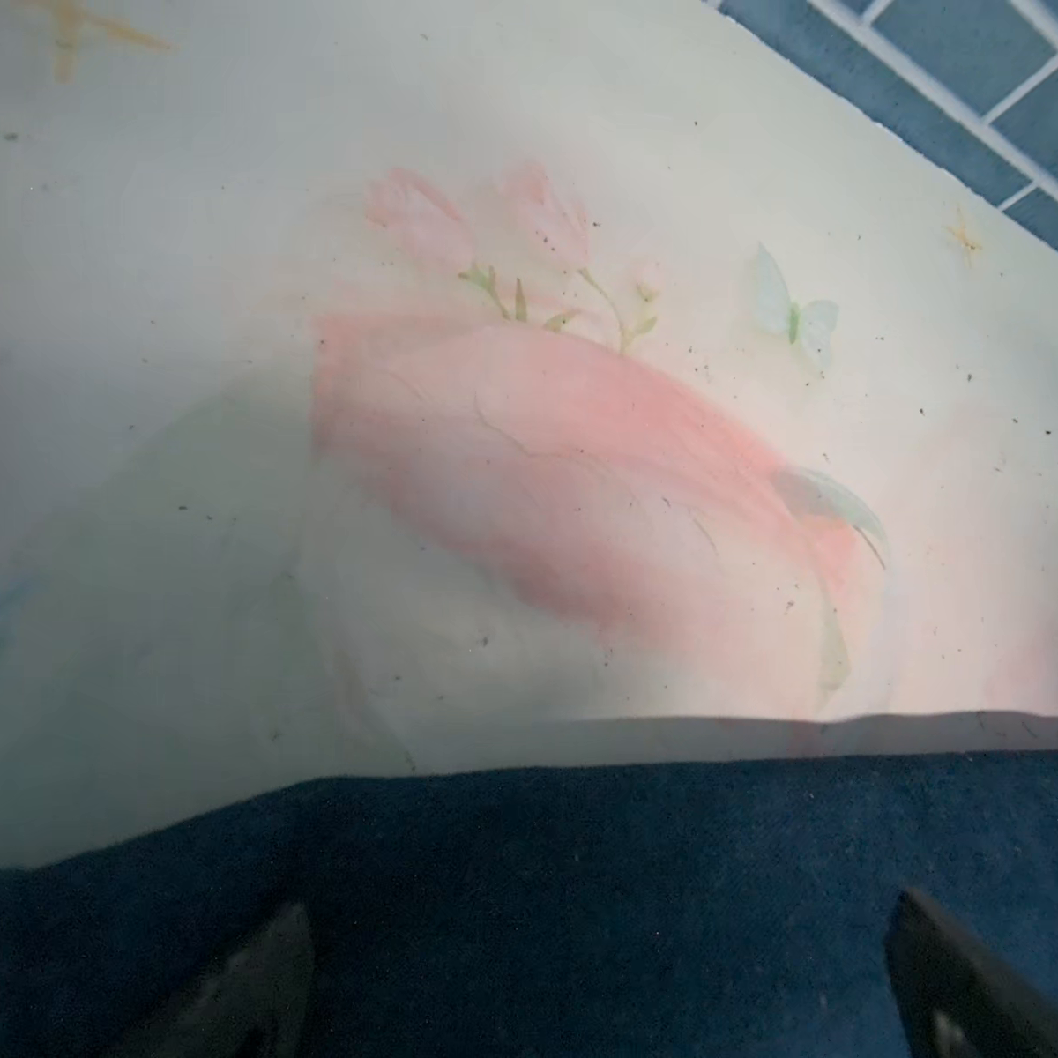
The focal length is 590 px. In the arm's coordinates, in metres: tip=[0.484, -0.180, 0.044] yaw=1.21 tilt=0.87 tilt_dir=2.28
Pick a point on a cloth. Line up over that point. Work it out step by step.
Cloth: at (659, 909)
Going straight down, the gripper lands at: (541, 895)
Gap right in the picture ≈ 0.024 m
Gap up in the picture ≈ -0.005 m
Picture right, in the arm's axes = (cos(yaw), sin(yaw)) = (cos(1.21), sin(1.21)) = (0.353, 0.936)
Picture up, in the arm's axes = (-sin(yaw), cos(yaw)) = (-0.936, 0.353)
Move = gap right · picture right + gap up · picture up = 0.024 · (0.353, 0.936) + (-0.005) · (-0.936, 0.353) = (0.013, 0.021) m
Goal = tip + move = (0.484, -0.180) + (0.013, 0.021) = (0.497, -0.159) m
Length of the move = √(0.013² + 0.021²) = 0.025 m
Lined up to begin with (within 0.02 m)? 0.025 ≥ 0.02, so no
